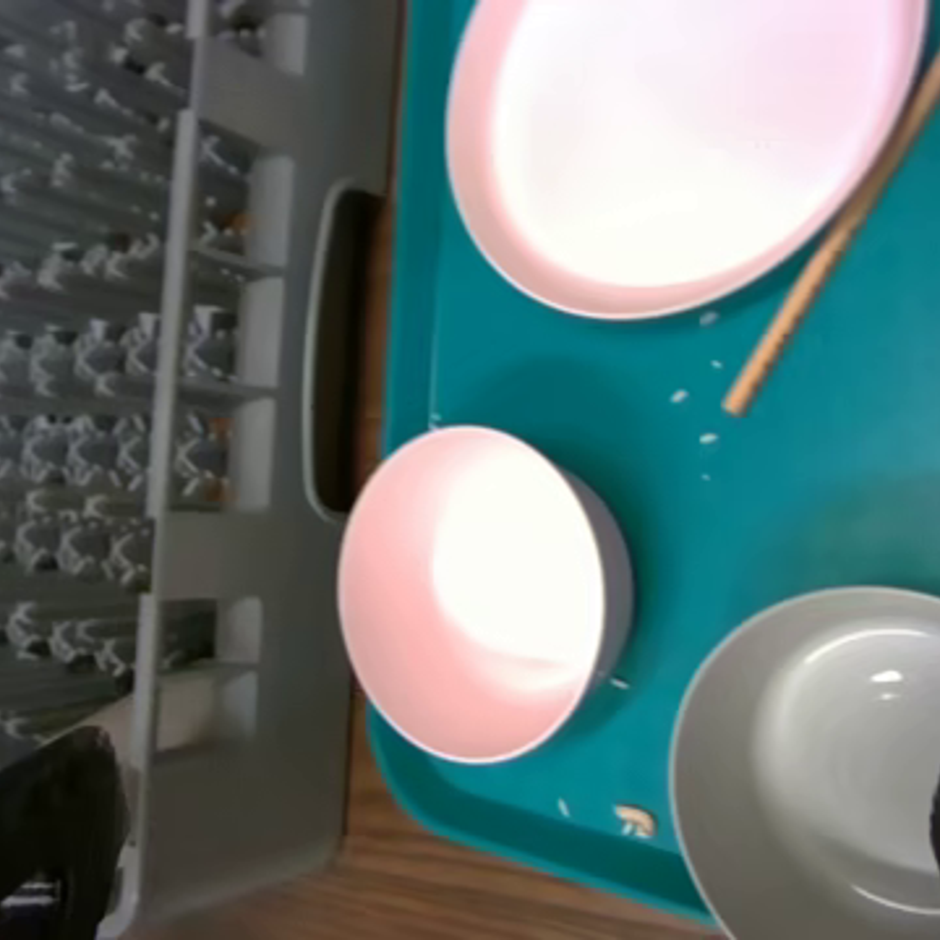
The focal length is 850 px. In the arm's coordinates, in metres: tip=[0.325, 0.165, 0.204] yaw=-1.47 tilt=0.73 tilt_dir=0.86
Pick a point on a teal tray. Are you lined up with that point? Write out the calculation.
Teal tray: at (925, 468)
Where the gripper would land if lowered straight down: (859, 626)
Gap right in the image: about 0.017 m
Gap up in the image: about 0.049 m
Image right, in the arm's axes = (cos(yaw), sin(yaw)) = (cos(-1.47), sin(-1.47)) = (0.101, -0.995)
Image up, in the arm's axes = (-sin(yaw), cos(yaw)) = (0.995, 0.101)
Move = gap right * image right + gap up * image up = 0.017 * (0.101, -0.995) + 0.049 * (0.995, 0.101) = (0.050, -0.012) m
New position = tip + move = (0.325, 0.165) + (0.050, -0.012) = (0.375, 0.153) m
Distance to move = sqrt(0.050^2 + (-0.012)^2) = 0.051 m
Lined up (within 0.02 m)? 0.051 >= 0.02, so no
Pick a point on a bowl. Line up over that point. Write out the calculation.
Bowl: at (484, 586)
Where the gripper would land if lowered straight down: (859, 626)
Gap right in the image: about -0.152 m
Gap up in the image: about 0.005 m
Image right, in the arm's axes = (cos(yaw), sin(yaw)) = (cos(-1.47), sin(-1.47)) = (0.101, -0.995)
Image up, in the arm's axes = (-sin(yaw), cos(yaw)) = (0.995, 0.101)
Move = gap right * image right + gap up * image up = -0.152 * (0.101, -0.995) + 0.005 * (0.995, 0.101) = (-0.010, 0.152) m
New position = tip + move = (0.325, 0.165) + (-0.010, 0.152) = (0.315, 0.317) m
Distance to move = sqrt((-0.010)^2 + 0.152^2) = 0.152 m
Lined up to begin with (within 0.02 m)? 0.152 >= 0.02, so no
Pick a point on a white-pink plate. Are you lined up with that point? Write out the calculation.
White-pink plate: at (669, 126)
Where the gripper would land if lowered straight down: (859, 626)
Gap right in the image: about -0.068 m
Gap up in the image: about 0.182 m
Image right, in the arm's axes = (cos(yaw), sin(yaw)) = (cos(-1.47), sin(-1.47)) = (0.101, -0.995)
Image up, in the arm's axes = (-sin(yaw), cos(yaw)) = (0.995, 0.101)
Move = gap right * image right + gap up * image up = -0.068 * (0.101, -0.995) + 0.182 * (0.995, 0.101) = (0.174, 0.086) m
New position = tip + move = (0.325, 0.165) + (0.174, 0.086) = (0.499, 0.251) m
Distance to move = sqrt(0.174^2 + 0.086^2) = 0.194 m
Lined up (within 0.02 m)? 0.194 >= 0.02, so no
